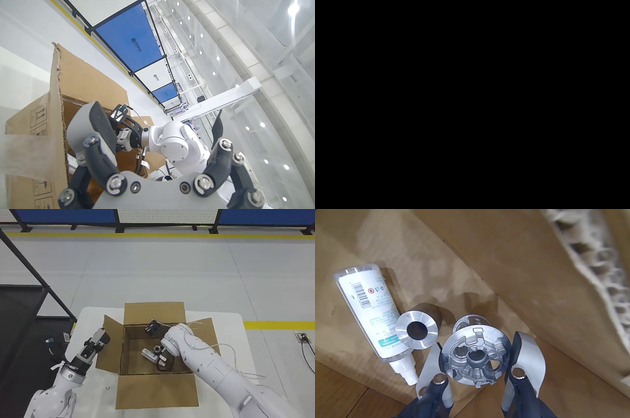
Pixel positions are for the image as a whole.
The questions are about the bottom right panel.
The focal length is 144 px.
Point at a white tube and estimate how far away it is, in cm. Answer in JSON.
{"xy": [372, 305], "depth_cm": 12.8}
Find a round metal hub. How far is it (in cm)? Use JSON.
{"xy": [475, 361], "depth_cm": 10.5}
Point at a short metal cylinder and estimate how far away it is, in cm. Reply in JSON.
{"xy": [416, 330], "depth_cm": 13.9}
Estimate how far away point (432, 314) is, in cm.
14.2
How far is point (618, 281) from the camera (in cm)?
3.5
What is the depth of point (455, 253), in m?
0.156
